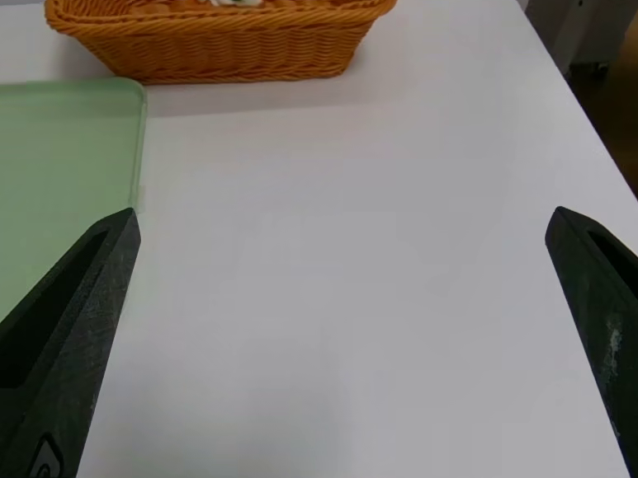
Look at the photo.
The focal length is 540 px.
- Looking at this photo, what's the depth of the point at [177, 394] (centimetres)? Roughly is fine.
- About 33 cm.
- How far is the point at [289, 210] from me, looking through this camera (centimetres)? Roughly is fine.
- That's 42 cm.
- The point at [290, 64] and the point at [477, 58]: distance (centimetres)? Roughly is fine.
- ~19 cm
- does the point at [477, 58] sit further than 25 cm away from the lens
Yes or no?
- Yes.
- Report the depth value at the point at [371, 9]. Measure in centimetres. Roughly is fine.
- Estimated at 44 cm.
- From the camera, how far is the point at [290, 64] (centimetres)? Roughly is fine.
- Maybe 50 cm.
